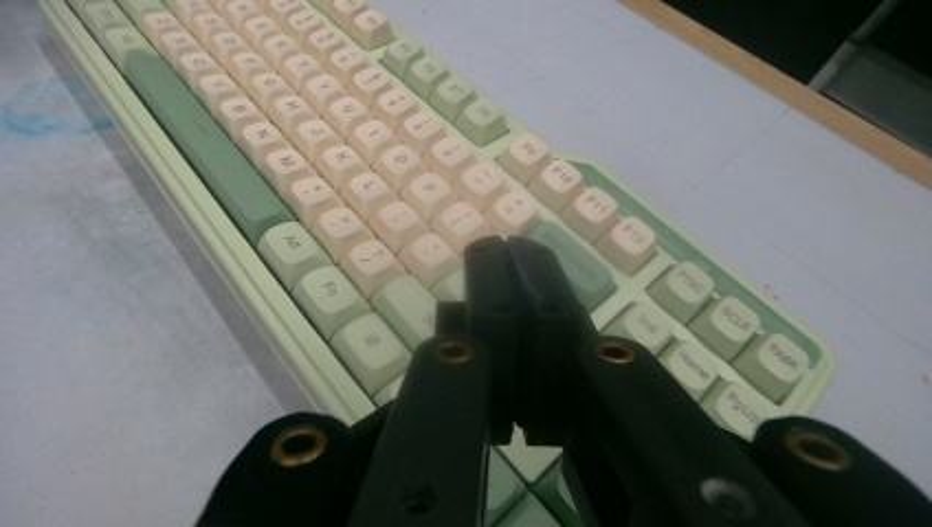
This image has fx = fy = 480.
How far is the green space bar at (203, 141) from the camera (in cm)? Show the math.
Physical size ≈ 1.8 cm
Edges: (185, 156), (221, 127)
Size in the image = √((221 - 185)² + (156 - 127)²) = 46 px
Depth = focal length × physical size / size in the image = 480 × 1.8 / 46 = 18.8 cm
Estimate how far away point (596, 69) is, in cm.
33.0
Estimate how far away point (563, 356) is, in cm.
7.6
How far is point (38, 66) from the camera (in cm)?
23.5
